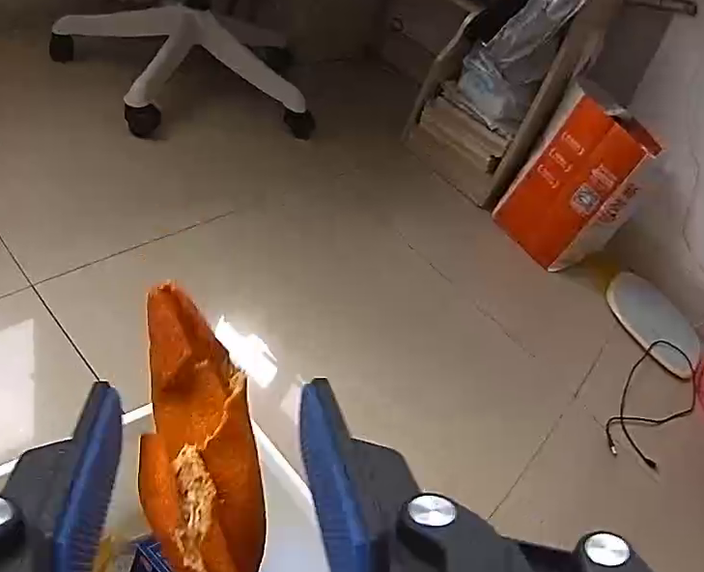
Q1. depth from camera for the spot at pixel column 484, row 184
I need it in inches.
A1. 47.4 inches

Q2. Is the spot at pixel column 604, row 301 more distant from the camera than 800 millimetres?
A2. yes

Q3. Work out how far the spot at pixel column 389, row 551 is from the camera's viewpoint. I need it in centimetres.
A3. 7.5 centimetres

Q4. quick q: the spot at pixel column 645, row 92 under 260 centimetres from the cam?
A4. yes

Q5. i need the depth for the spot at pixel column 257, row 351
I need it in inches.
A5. 29.3 inches

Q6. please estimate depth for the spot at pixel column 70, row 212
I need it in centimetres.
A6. 77.4 centimetres

